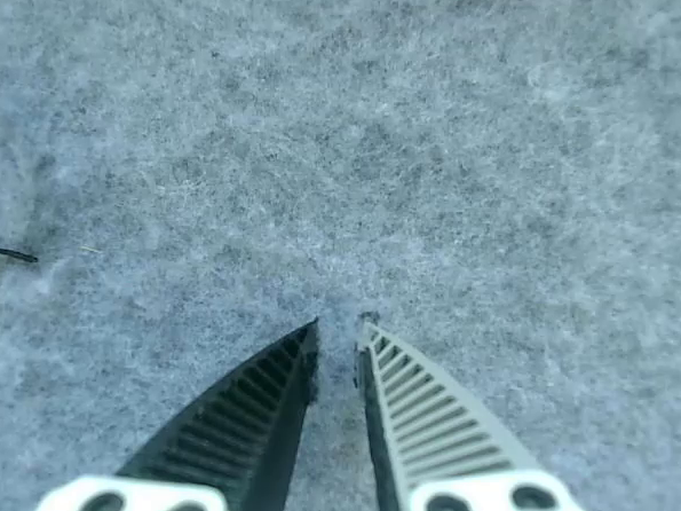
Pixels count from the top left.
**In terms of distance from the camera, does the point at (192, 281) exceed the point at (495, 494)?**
yes

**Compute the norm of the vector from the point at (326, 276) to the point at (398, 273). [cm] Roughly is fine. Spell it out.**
two centimetres

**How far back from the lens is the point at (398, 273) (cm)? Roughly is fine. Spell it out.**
thirteen centimetres

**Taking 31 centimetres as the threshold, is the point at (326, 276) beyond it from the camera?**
no

